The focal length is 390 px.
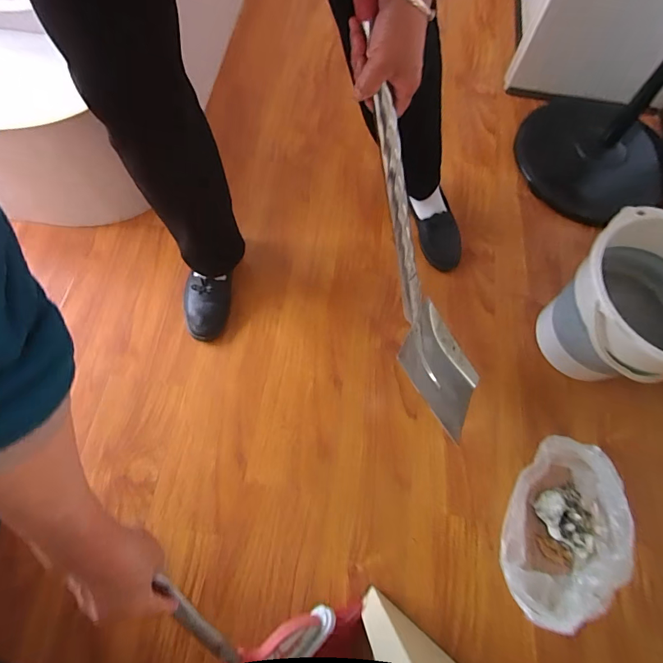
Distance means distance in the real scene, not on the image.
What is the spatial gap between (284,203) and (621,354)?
0.71 metres

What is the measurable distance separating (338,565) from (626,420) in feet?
1.98

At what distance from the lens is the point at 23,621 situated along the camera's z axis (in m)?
0.60

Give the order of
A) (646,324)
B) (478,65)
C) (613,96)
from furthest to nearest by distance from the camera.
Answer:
(478,65), (613,96), (646,324)

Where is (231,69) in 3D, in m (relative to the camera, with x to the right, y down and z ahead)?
(-0.265, -0.696, 1.037)

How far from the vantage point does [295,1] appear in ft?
3.76

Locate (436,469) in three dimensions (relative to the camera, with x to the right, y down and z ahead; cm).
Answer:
(19.1, 25.0, 70.7)

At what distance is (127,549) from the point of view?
1.072 ft

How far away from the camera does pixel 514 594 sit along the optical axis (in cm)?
59.9

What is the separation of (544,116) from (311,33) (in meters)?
0.69

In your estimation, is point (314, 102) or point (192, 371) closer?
point (192, 371)

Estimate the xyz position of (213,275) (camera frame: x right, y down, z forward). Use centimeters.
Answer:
(-22.7, -10.7, 74.9)

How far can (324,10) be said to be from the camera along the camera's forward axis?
1.13 meters

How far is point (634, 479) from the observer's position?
714mm

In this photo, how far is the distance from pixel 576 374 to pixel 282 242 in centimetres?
65.3

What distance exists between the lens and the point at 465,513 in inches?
26.77

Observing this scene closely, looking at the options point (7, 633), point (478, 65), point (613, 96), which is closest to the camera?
point (7, 633)

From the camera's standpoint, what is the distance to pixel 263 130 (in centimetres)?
96.6

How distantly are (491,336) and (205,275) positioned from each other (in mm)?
578

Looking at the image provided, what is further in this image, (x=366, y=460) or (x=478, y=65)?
(x=478, y=65)

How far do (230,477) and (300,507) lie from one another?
13.4 centimetres

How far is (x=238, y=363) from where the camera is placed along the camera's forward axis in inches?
30.10
